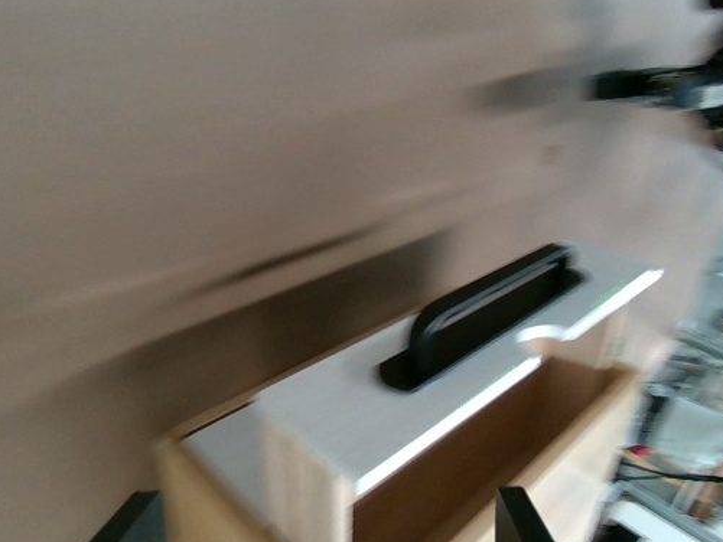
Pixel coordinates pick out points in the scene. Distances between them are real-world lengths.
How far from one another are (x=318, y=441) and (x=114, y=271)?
0.163 metres

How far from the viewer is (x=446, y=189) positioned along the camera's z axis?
0.529m

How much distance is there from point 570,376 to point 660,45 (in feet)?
1.781

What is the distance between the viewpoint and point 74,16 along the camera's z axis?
26.6cm

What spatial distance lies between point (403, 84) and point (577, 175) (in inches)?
14.94

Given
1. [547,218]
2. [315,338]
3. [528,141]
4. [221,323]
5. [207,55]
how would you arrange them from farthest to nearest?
[547,218] → [528,141] → [315,338] → [221,323] → [207,55]

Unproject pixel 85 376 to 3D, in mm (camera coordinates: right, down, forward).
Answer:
(-166, 64, 335)

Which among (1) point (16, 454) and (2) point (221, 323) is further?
(2) point (221, 323)

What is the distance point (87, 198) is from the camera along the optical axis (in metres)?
0.300

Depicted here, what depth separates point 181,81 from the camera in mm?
313

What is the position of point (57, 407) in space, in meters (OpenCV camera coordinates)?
(-0.181, 0.081, 0.330)

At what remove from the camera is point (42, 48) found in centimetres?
26.1

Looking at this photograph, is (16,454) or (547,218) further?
(547,218)

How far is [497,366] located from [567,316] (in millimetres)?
83

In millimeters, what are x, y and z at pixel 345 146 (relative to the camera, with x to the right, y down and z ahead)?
(-12, -92, 418)

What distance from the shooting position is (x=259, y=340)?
0.427 m

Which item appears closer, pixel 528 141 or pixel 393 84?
pixel 393 84

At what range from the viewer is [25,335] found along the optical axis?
0.301m

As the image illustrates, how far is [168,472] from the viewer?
0.395 m

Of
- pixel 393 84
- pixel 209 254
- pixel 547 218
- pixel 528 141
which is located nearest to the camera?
pixel 209 254

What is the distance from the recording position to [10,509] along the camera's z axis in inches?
13.00

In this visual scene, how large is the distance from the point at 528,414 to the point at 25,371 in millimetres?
385

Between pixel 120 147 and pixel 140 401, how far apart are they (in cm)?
16.8
